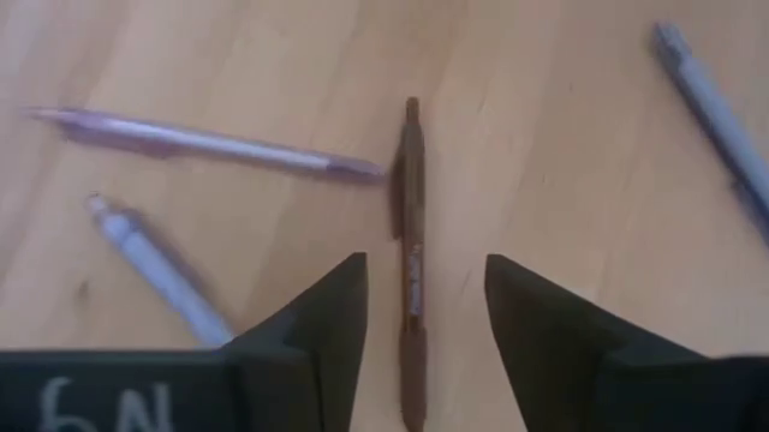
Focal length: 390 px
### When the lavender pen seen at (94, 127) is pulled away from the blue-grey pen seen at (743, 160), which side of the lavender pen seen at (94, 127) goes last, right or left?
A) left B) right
B) right

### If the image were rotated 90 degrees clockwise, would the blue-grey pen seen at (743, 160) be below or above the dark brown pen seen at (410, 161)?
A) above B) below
B) below

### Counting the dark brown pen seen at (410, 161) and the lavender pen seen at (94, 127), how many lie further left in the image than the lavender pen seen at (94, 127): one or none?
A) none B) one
A) none

